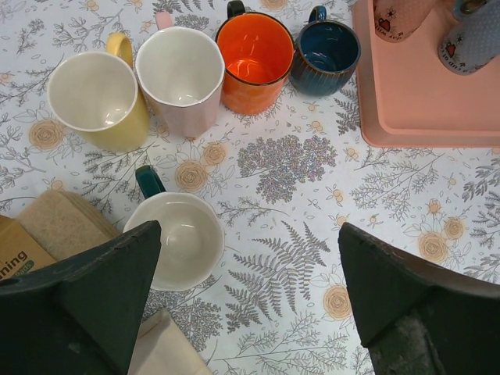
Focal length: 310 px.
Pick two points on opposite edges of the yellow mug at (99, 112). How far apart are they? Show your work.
Actual size ≈ 9.5 cm
Edges: (84, 52), (109, 150)
Size in pixels = sqrt((109 - 84)^2 + (150 - 52)^2) = 101 px
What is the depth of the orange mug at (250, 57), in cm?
34.4
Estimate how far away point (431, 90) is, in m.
0.423
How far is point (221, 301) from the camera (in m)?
0.354
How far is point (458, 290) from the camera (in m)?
0.068
